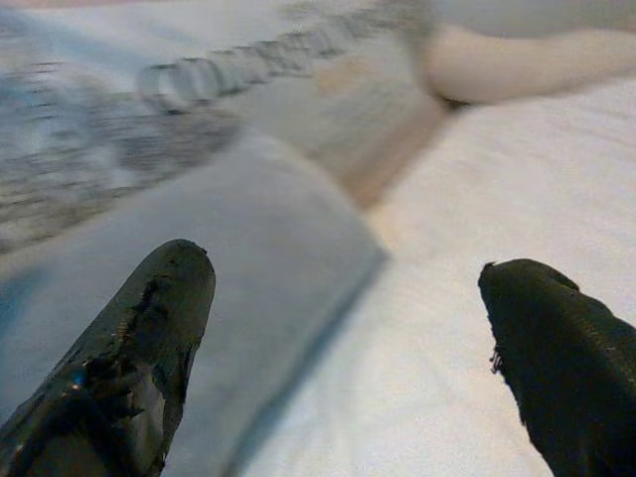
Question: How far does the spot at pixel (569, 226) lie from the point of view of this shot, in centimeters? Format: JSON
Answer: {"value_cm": 45.9}

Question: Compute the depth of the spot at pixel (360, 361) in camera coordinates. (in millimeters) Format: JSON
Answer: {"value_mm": 369}

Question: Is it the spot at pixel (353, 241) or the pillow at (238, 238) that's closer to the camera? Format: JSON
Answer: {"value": "pillow at (238, 238)"}

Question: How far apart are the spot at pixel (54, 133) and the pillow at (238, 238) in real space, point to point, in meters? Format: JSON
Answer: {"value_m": 0.191}

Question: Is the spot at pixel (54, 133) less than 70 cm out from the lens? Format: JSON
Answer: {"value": true}

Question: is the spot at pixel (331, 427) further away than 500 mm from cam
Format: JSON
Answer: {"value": false}

